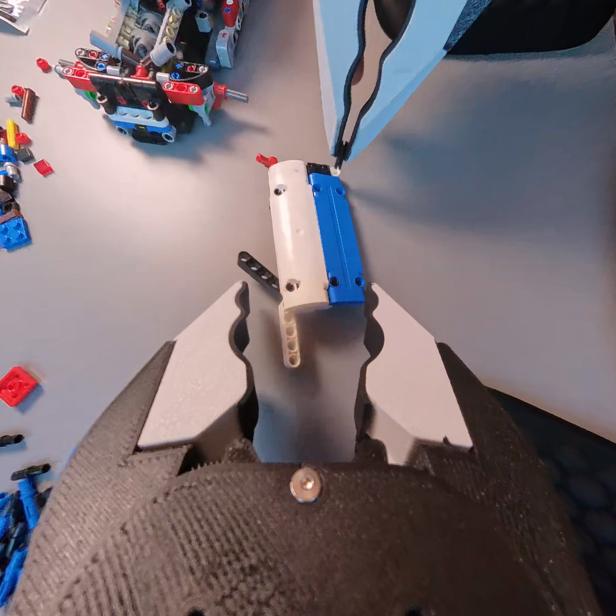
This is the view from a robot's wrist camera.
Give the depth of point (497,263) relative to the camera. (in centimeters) 17.1 centimeters
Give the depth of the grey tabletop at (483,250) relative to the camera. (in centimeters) 17.3 centimeters
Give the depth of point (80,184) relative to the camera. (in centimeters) 17.9 centimeters
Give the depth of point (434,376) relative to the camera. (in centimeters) 7.9 centimeters
